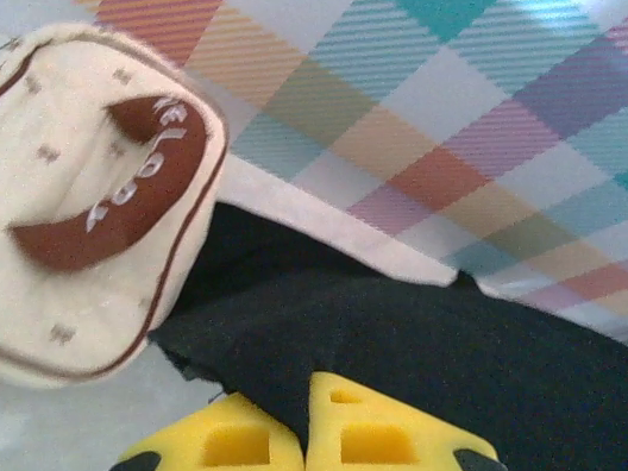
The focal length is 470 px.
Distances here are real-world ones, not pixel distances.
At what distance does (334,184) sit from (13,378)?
0.41m

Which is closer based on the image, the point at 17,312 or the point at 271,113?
the point at 17,312

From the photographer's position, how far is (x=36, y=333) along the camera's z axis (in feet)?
0.84

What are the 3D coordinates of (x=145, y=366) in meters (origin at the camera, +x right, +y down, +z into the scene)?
(-0.144, 0.113, 0.398)

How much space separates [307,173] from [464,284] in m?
0.31

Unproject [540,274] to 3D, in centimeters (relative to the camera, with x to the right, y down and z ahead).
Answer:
(33.9, 5.8, 70.6)

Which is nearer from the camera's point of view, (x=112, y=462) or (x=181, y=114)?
(x=181, y=114)

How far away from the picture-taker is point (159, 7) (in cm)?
40.3

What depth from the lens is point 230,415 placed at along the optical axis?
0.240ft

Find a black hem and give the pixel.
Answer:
(464, 353)

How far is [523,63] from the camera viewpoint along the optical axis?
0.41 metres

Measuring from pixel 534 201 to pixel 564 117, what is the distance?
13.4 cm

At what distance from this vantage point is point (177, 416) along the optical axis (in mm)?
398

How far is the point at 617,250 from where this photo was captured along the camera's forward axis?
2.083ft

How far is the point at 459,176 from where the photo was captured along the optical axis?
54.5 cm

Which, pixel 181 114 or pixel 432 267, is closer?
pixel 181 114

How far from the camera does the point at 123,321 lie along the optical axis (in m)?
0.28
